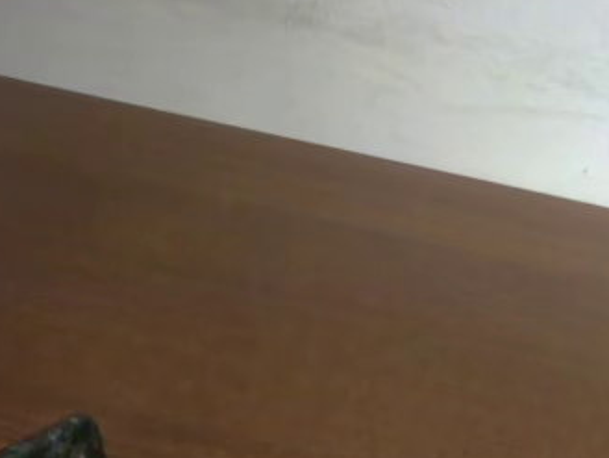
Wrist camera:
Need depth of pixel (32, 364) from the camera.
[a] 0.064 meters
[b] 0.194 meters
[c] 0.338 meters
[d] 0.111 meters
[c]
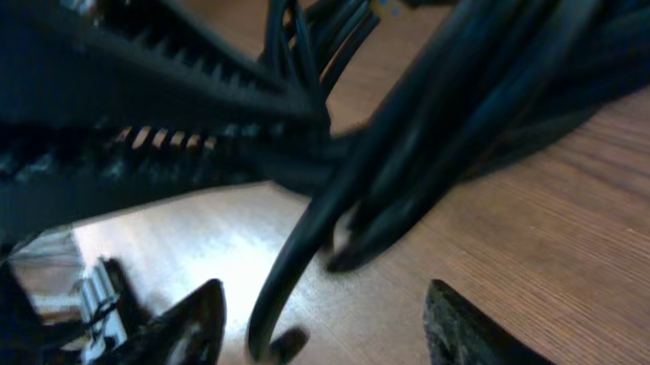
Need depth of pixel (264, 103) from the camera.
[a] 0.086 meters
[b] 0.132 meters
[a]
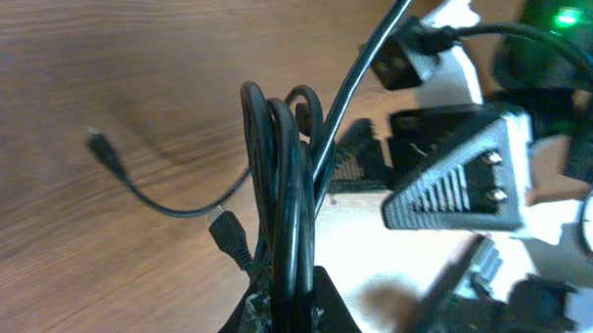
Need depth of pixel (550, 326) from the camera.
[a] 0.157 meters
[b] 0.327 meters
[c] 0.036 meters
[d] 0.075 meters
[b]
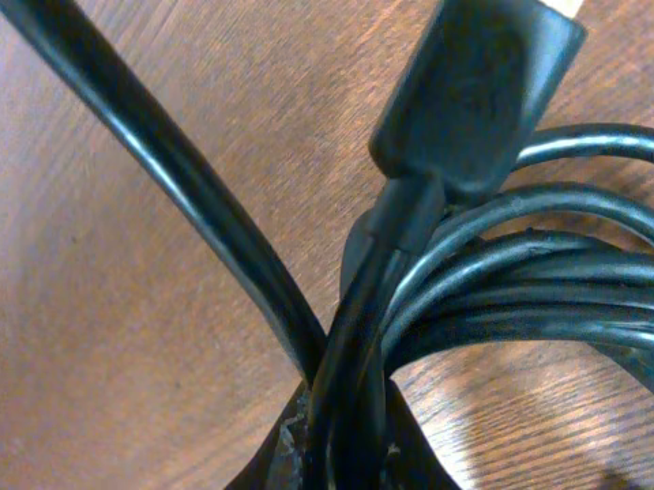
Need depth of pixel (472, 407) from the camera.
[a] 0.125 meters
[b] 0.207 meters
[a]
